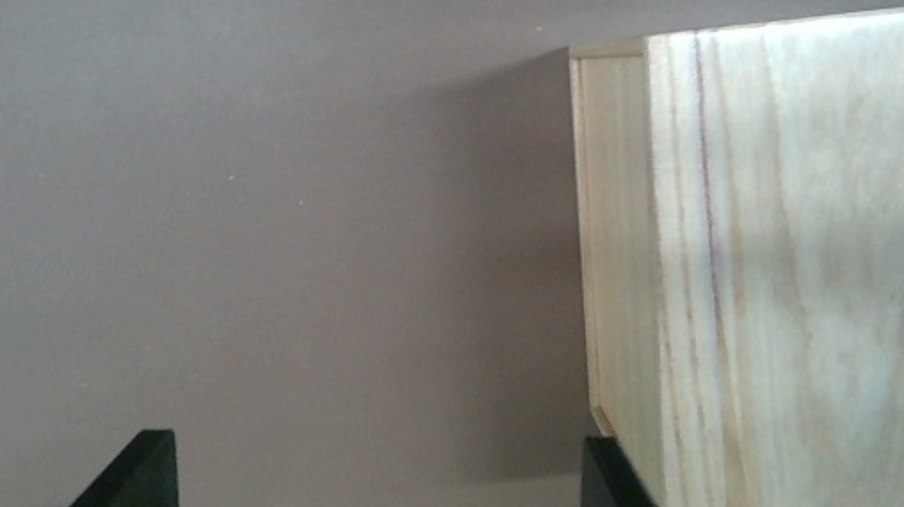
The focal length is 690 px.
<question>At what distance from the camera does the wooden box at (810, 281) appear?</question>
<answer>It's 0.425 m away.</answer>
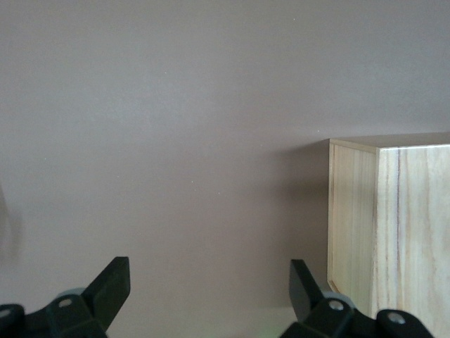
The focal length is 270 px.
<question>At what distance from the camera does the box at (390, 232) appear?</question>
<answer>It's 0.412 m away.</answer>
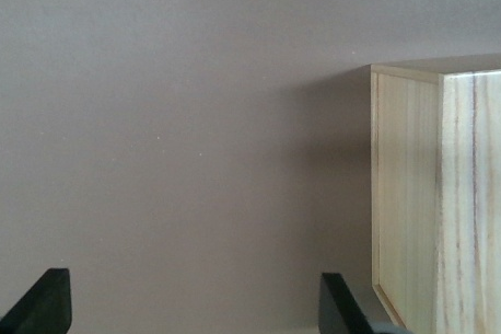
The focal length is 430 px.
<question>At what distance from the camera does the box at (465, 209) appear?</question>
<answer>It's 0.413 m away.</answer>
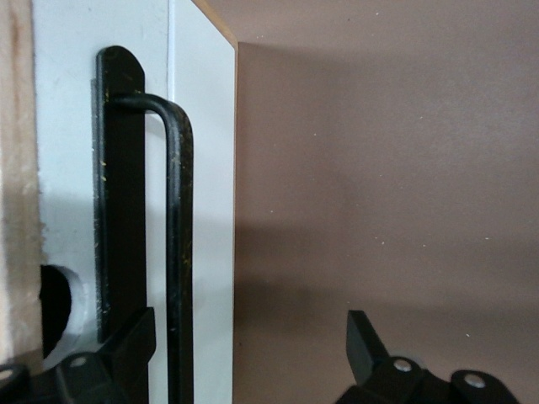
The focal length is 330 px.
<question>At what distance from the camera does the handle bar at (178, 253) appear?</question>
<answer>It's 0.133 m away.</answer>
